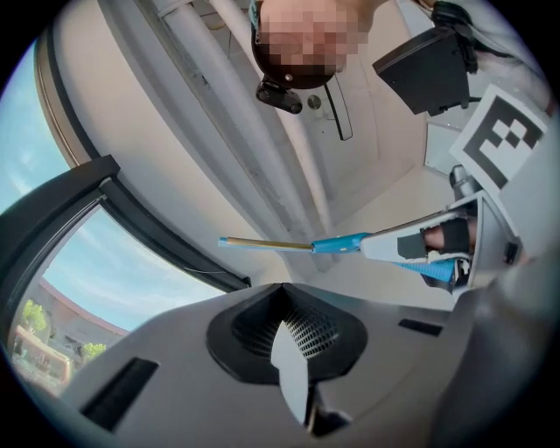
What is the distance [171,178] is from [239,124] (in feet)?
1.16

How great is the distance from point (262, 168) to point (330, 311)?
0.65 meters

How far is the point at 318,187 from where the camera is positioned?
0.78m

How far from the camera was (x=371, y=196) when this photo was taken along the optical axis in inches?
74.74

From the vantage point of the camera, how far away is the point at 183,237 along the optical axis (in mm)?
494

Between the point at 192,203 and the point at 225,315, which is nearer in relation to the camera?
the point at 225,315

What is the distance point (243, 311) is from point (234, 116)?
2.140 ft

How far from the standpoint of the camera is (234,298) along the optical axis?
7.9cm

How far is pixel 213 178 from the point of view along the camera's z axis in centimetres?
43.2

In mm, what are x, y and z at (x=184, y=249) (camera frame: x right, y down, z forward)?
(-385, 103, 459)

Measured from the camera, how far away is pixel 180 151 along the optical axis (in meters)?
0.33

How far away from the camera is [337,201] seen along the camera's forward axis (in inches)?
79.48

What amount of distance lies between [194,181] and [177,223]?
0.20 meters

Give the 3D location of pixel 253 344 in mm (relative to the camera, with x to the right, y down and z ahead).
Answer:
(-18, 83, 72)

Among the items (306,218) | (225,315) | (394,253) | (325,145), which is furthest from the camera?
(325,145)

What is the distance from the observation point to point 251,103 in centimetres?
43.7

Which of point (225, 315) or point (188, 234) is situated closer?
point (225, 315)

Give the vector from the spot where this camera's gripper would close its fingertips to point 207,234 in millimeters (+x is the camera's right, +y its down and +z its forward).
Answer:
(-328, -10, 433)

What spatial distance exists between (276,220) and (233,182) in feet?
1.20

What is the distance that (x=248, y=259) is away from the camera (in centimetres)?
72.4

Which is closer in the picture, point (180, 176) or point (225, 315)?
point (225, 315)

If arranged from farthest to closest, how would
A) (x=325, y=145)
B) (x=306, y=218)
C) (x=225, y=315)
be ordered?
(x=325, y=145)
(x=306, y=218)
(x=225, y=315)

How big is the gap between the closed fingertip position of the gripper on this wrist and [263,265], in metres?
0.71

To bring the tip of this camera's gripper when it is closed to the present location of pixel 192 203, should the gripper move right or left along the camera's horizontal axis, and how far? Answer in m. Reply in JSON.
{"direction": "left", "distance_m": 0.338}

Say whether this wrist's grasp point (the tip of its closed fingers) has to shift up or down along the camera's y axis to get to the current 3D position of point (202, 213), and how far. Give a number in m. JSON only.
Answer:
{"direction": "up", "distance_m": 0.095}

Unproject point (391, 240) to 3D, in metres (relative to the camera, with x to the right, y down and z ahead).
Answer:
(0.091, 0.013, 0.089)
